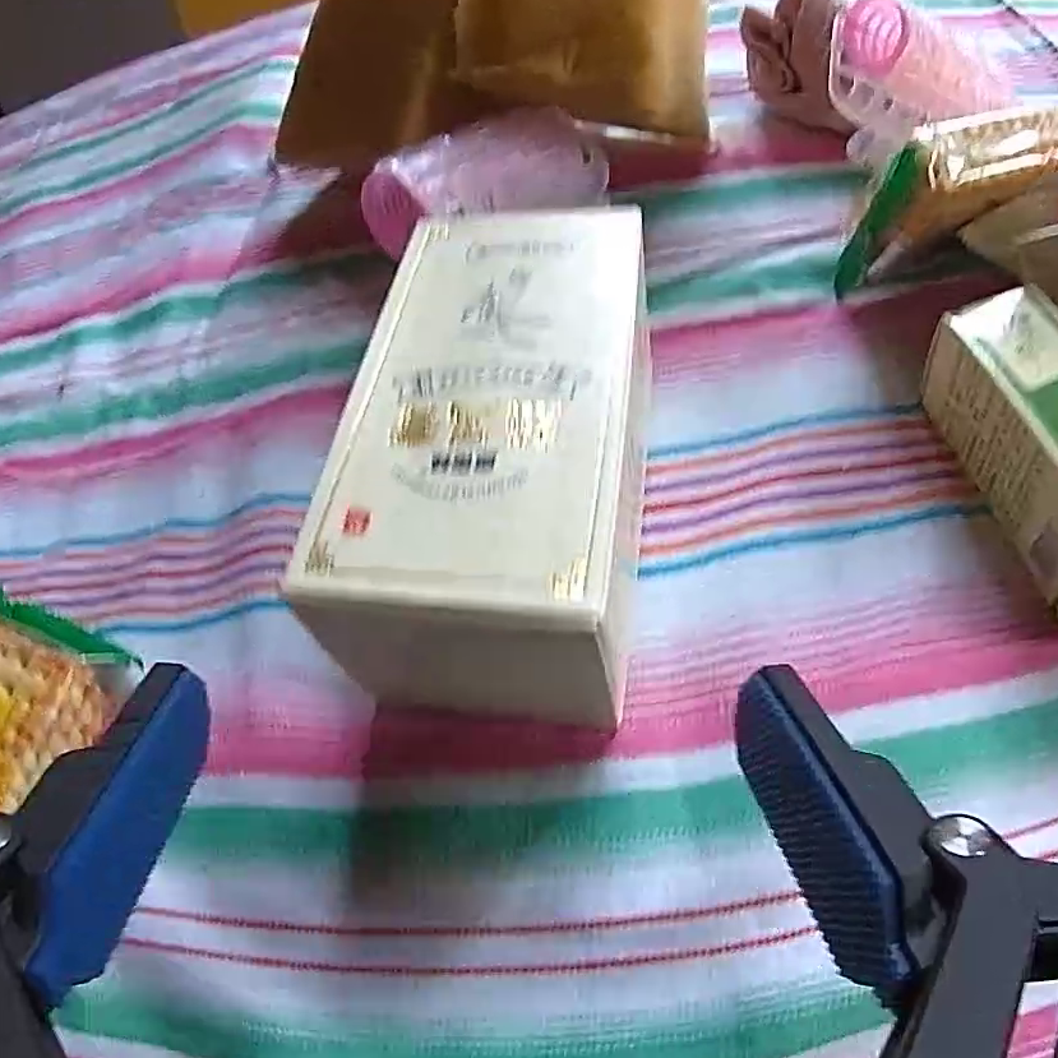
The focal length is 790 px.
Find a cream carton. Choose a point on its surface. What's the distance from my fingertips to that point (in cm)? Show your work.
Where the fingertips would meet: pixel (477, 672), depth ≈ 12.9 cm
Cream carton: pixel (461, 564), depth ≈ 11.6 cm
Ahead = object depth − fingertip depth = 11.6 − 12.9 = -1.3 cm
Right of the fingertips ≈ -0.3 cm
Down from the fingertips ≈ -2.0 cm
Straight-line distance = √(ahead² + right² + down²) = √((-1.3)² + (-0.3)² + (-2.0)²) = 2.4 cm
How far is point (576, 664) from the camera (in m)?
0.118
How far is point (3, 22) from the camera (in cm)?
88.5
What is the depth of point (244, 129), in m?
0.330
